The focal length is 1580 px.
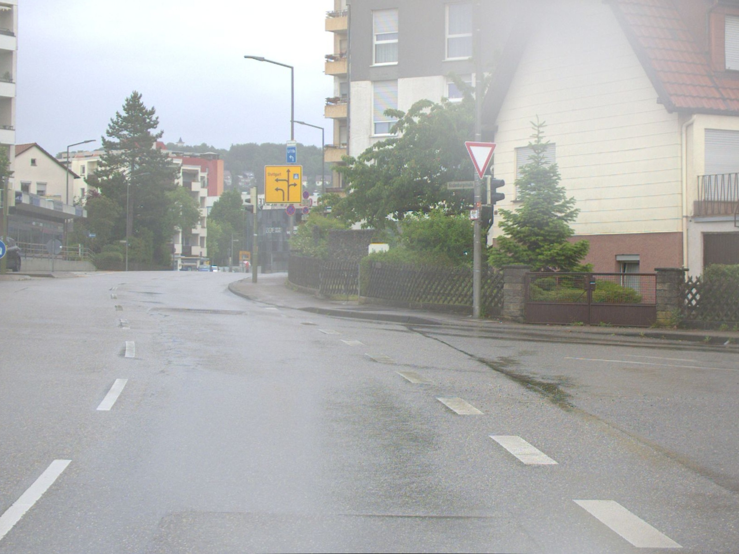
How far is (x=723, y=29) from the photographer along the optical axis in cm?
3349

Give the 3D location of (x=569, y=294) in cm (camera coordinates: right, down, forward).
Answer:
(396, 34, 3122)

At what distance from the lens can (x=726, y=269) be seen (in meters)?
29.0

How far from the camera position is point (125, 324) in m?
26.2

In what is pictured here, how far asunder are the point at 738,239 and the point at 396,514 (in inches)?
943

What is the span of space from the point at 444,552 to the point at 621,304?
72.5 feet

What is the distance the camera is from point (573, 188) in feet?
106

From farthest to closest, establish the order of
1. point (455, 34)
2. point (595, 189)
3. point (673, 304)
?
point (455, 34)
point (595, 189)
point (673, 304)

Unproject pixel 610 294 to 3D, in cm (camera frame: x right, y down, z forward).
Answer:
(482, 35, 3156)

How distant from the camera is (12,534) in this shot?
8.16 metres

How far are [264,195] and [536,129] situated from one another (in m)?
26.0

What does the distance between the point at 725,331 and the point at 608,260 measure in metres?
7.30

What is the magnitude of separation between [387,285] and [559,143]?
18.2 feet

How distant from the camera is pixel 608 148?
35232 mm

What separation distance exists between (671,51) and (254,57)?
3103cm

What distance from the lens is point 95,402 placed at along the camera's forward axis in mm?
14298

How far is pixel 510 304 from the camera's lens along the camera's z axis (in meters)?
31.6

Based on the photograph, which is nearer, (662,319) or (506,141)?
(662,319)

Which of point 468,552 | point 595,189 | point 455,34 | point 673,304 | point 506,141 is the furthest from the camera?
point 455,34

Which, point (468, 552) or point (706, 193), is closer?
point (468, 552)

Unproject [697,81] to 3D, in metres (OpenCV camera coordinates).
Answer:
(6.83, -4.06, 32.88)

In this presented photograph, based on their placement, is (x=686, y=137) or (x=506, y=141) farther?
(x=506, y=141)

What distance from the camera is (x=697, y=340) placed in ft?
87.1
